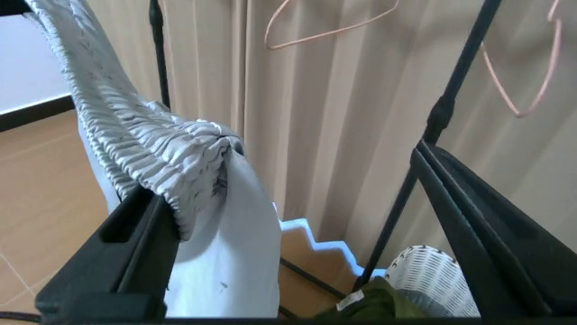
Q: So how far is pixel (478, 153) from pixel (22, 162)? Measure in centimeters. Reply in plain English.
A: Estimated: 184.0 cm.
Q: How far back from the lens is pixel (461, 133)? Measure in centimeters. Reply in plain English.
A: The depth is 70.6 cm.
Q: quick q: pixel (478, 153) farther from cam than pixel (22, 162)? True or false?
A: false
